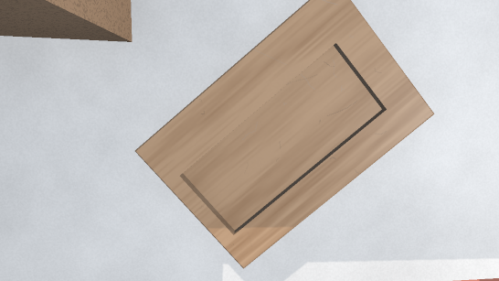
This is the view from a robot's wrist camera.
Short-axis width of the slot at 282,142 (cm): 3.0
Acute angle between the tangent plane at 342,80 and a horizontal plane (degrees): 0
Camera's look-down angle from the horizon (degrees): 84
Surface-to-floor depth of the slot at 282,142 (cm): 0.5
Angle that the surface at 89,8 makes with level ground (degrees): 90
